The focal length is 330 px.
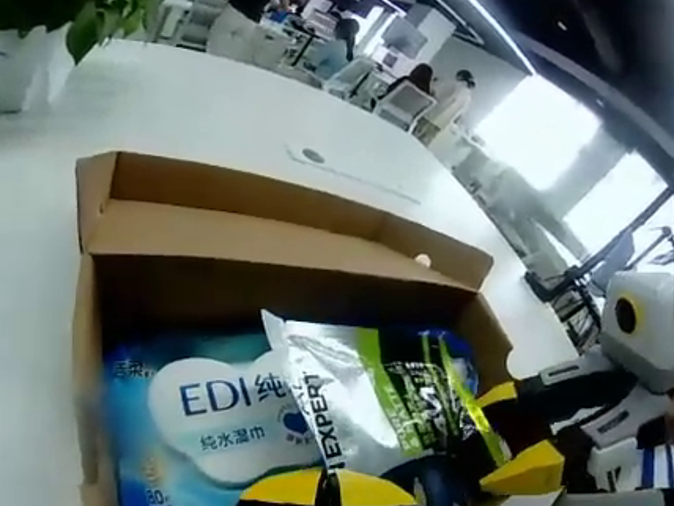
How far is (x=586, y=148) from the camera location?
348.5cm

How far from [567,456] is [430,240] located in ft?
0.84

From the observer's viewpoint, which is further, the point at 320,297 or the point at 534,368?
the point at 534,368

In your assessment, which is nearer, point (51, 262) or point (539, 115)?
point (51, 262)

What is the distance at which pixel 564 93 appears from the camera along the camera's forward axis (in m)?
3.71

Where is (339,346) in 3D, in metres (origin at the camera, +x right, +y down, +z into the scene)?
(0.001, 0.044, 0.154)

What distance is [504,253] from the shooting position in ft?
2.65

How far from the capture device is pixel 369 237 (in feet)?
1.29

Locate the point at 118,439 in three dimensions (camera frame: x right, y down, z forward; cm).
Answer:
(-9.7, 7.6, 10.5)

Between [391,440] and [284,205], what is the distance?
0.24 meters

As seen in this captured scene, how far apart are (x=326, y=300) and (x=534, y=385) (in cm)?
15.8

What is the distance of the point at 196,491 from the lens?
0.363ft

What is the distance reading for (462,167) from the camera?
14.170 ft

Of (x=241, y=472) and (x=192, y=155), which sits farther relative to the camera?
(x=192, y=155)

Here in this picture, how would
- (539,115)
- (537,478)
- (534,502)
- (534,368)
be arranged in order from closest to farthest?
(537,478), (534,502), (534,368), (539,115)

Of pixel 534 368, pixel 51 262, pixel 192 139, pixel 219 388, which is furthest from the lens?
pixel 534 368

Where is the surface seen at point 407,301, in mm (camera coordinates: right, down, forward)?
(52, 35, 241)

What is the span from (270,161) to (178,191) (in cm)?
20.9

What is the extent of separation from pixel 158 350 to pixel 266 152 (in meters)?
0.37

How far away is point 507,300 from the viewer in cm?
58.3

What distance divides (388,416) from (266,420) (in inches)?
2.45

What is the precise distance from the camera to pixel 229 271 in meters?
0.15

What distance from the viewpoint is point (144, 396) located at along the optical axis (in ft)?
0.43
